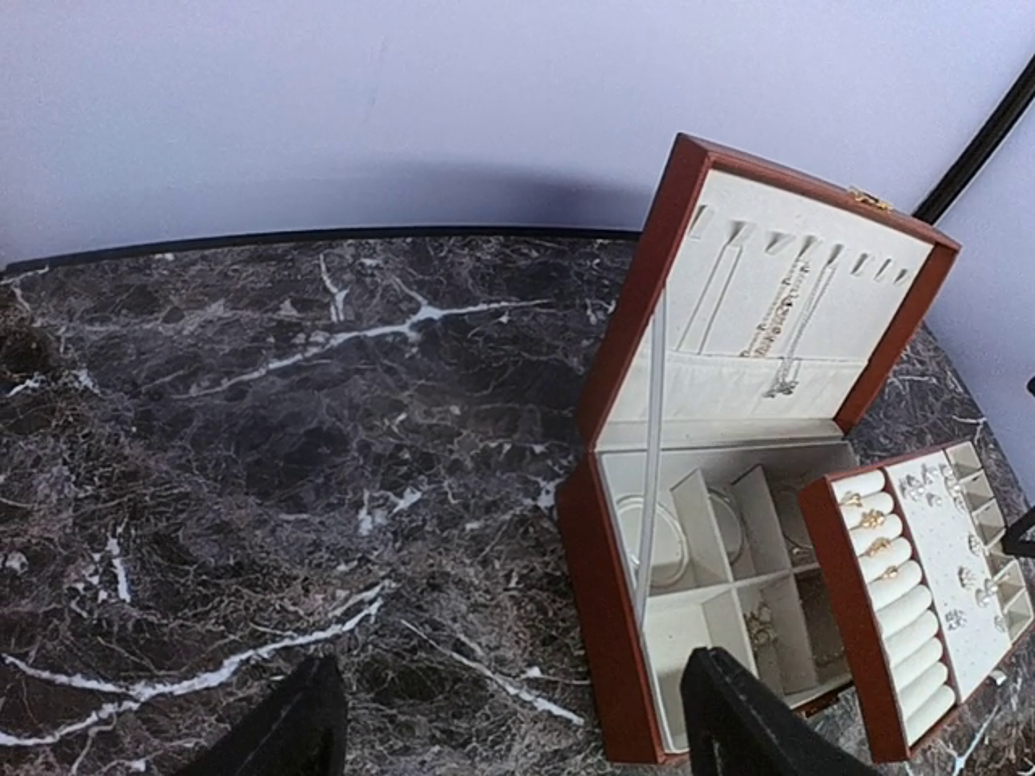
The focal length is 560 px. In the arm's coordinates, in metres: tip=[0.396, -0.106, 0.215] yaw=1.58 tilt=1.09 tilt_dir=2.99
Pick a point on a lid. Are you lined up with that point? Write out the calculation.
Lid: pixel (788, 283)
Where the gripper would land if it went straight down: (403, 723)
Gap right in the picture ≈ 0.175 m
Gap up in the picture ≈ 0.201 m
Picture right, in the arm's axes = (cos(yaw), sin(yaw)) = (cos(1.58), sin(1.58)) = (-0.009, 1.000)
Picture up, in the arm's axes = (-sin(yaw), cos(yaw)) = (-1.000, -0.009)
Move = gap right · picture right + gap up · picture up = 0.175 · (-0.009, 1.000) + 0.201 · (-1.000, -0.009) = (-0.203, 0.173) m
New position = tip + move = (0.396, -0.106) + (-0.203, 0.173) = (0.193, 0.067) m
Length of the move = √((-0.203)² + 0.173²) = 0.267 m
Lined up (within 0.02 m)? 0.267 ≥ 0.02, so no
